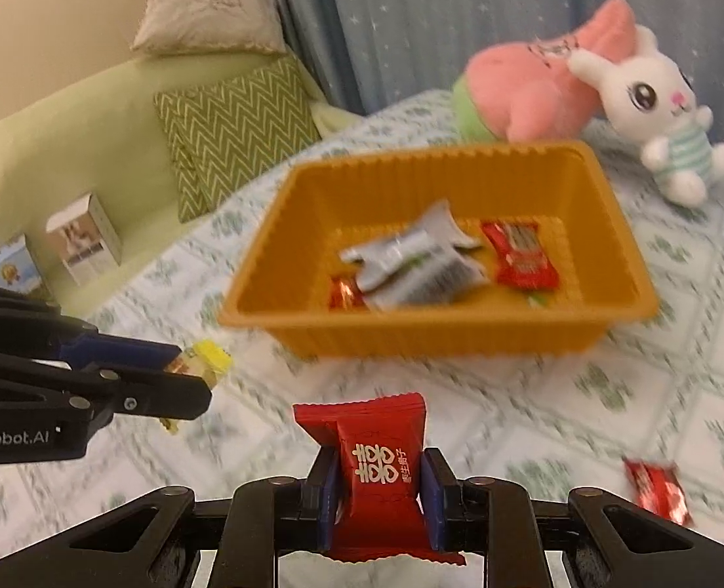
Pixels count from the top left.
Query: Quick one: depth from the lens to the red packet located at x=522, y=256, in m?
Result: It's 0.348 meters away.
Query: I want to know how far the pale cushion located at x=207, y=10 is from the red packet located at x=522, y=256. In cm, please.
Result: Roughly 126.5 centimeters in a straight line.
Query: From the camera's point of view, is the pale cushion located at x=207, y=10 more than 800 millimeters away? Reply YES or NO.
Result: YES.
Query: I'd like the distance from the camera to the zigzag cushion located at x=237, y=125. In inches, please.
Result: Its depth is about 47.0 inches.
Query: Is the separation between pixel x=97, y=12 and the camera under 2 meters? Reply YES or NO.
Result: YES.
